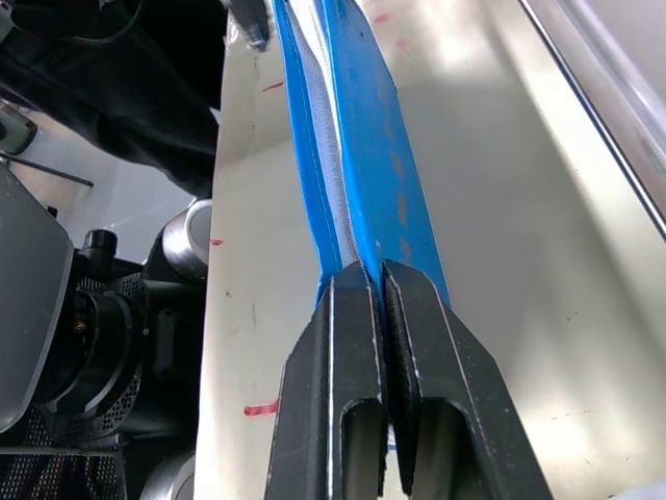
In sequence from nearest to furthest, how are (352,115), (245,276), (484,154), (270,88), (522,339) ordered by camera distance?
(352,115) < (522,339) < (484,154) < (245,276) < (270,88)

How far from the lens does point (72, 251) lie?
271 millimetres

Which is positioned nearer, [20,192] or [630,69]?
[630,69]

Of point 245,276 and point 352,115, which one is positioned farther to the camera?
point 245,276

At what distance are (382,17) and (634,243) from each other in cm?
18.2

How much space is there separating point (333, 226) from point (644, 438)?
0.111 meters

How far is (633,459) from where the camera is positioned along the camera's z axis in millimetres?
116

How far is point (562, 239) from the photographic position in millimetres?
146

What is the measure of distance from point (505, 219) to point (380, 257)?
0.089 metres

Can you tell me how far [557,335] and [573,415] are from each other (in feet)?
0.082

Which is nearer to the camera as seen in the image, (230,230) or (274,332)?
(274,332)

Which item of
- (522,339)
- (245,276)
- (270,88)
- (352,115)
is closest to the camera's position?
(352,115)

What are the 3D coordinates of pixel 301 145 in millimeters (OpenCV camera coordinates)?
(-7, -26, 108)

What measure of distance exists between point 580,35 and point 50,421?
432mm

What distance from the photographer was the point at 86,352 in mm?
289

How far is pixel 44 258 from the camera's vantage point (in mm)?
245

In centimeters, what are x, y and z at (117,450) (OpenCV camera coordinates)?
(-16.4, 15.9, 31.3)

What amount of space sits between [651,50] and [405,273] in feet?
0.508

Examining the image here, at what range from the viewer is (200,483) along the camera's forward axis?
17.9 cm

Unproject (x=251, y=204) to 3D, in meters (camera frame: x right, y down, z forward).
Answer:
(-0.044, -0.023, 0.232)

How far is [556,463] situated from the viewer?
123 mm

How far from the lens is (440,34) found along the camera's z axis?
211mm

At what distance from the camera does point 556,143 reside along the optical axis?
0.525 ft
